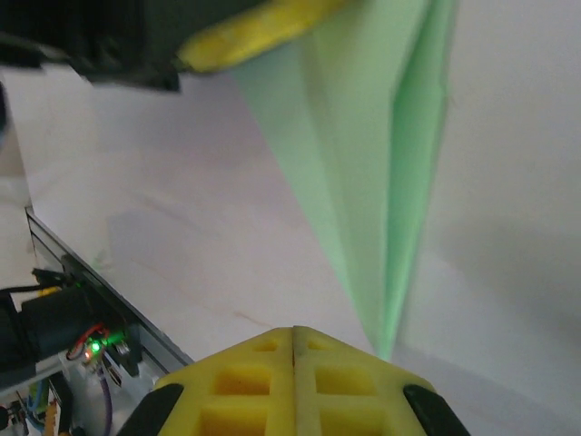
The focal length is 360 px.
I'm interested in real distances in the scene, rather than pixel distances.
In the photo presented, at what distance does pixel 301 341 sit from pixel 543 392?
0.074 m

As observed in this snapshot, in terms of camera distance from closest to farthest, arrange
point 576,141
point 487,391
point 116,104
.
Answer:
point 576,141 < point 487,391 < point 116,104

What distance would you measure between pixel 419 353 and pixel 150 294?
0.229 metres

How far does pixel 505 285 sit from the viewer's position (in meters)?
0.100

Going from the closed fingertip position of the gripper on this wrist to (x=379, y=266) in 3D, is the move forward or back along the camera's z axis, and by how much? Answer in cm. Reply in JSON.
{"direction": "forward", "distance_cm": 3.4}

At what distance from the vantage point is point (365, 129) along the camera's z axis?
0.393ft

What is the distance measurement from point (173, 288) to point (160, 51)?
0.640ft

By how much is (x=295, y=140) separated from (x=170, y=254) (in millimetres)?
144

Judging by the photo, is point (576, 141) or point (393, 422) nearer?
point (393, 422)

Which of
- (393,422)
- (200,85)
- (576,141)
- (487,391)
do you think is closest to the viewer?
(393,422)

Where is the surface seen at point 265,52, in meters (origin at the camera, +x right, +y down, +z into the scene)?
(-0.009, -0.067, 0.143)

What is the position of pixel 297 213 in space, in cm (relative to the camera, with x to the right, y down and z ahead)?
(0.4, -0.2, 15.1)

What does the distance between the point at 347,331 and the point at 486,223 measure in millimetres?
72

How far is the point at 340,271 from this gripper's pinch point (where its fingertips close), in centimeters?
5.3

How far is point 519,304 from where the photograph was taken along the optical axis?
0.098 m

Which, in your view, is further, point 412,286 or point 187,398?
point 412,286

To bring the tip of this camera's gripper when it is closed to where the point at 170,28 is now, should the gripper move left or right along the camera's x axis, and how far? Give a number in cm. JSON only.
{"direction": "left", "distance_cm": 3.0}

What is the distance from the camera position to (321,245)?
0.145 metres

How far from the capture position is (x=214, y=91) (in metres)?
0.172

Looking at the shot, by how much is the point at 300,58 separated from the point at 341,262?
7.9 centimetres

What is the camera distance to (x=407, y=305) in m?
0.124

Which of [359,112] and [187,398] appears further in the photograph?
[359,112]

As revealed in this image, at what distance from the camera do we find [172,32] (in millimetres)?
87

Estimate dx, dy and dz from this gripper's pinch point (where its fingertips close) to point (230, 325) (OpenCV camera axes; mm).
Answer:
(-36, 30, 116)

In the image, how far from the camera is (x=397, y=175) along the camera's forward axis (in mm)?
115

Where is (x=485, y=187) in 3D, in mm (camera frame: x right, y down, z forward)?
(54, -8, 98)

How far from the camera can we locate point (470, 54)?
93 millimetres
